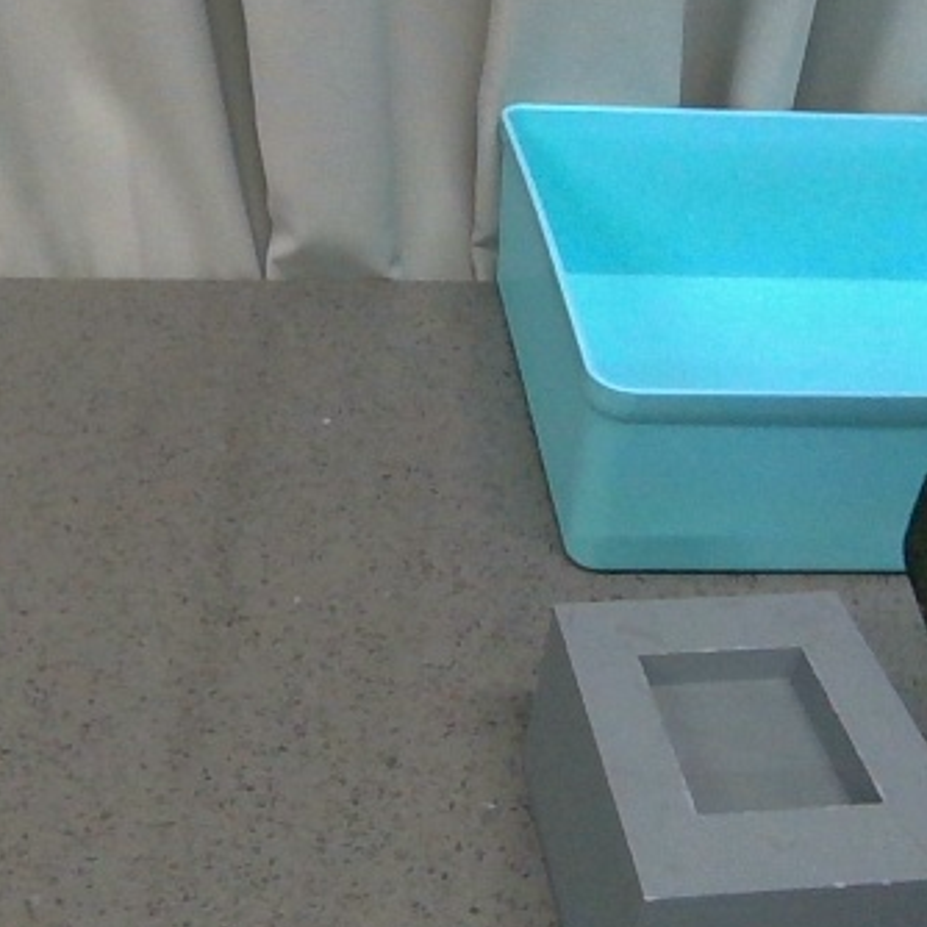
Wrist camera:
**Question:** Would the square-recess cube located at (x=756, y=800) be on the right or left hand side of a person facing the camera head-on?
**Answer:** left

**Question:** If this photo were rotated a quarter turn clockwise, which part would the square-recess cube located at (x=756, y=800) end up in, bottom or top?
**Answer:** bottom

